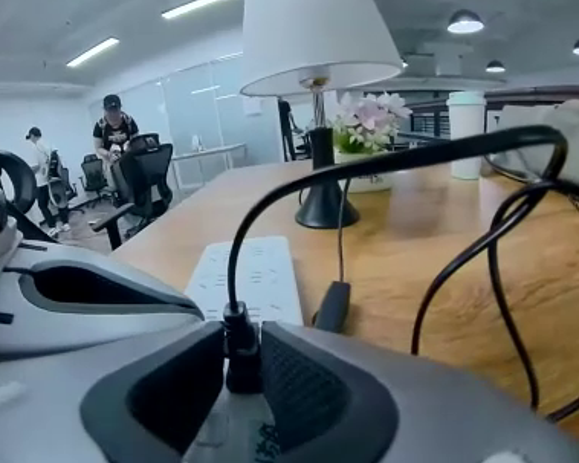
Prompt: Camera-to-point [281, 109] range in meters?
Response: about 3.92 meters

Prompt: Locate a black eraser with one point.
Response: no black eraser in this image

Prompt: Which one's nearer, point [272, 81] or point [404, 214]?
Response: point [272, 81]

